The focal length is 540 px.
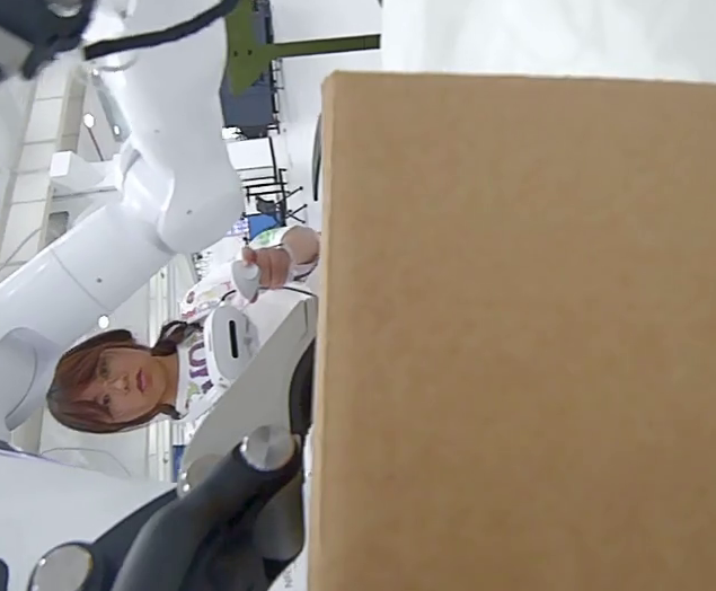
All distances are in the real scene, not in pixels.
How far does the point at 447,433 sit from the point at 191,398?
103.1 centimetres

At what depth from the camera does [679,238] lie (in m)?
0.079

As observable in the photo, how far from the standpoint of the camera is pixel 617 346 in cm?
6.9

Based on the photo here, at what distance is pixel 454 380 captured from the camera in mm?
66

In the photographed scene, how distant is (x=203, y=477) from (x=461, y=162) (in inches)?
2.46

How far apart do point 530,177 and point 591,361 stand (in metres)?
0.031

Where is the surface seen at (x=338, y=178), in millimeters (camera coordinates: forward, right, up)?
(82, -3, 18)

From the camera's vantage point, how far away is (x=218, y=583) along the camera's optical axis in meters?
0.069

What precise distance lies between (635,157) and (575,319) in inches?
1.34

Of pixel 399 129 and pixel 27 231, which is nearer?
pixel 399 129

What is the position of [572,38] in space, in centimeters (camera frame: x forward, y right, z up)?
(26.2, 10.6, 12.8)

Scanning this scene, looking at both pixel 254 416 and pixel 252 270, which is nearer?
pixel 254 416

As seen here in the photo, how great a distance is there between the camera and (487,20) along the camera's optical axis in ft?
1.131

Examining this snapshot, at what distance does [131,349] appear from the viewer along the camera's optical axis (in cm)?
100.2

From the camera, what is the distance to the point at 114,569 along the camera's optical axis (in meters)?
0.069

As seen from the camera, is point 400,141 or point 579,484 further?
point 400,141

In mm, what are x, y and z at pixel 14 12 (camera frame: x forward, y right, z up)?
(153, -103, 84)

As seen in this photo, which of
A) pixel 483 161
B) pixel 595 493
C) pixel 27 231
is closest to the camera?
pixel 595 493

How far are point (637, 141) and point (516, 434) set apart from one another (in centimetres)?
5.6

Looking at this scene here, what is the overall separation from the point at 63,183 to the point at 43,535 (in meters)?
6.468

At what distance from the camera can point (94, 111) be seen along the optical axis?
20.657 ft

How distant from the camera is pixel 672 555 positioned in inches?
2.21

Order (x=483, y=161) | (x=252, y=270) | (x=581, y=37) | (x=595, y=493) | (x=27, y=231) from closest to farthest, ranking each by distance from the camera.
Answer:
(x=595, y=493) < (x=483, y=161) < (x=581, y=37) < (x=252, y=270) < (x=27, y=231)
